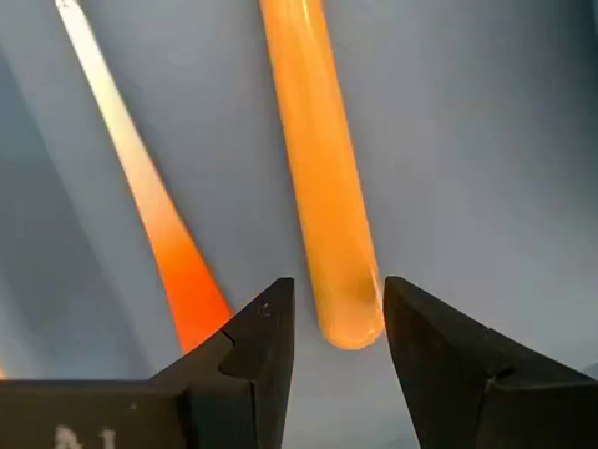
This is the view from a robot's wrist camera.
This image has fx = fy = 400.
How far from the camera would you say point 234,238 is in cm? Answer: 11.7
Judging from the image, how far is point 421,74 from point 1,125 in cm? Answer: 11.1
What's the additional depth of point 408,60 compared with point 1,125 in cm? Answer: 2.0
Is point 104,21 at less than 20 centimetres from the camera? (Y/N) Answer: Y
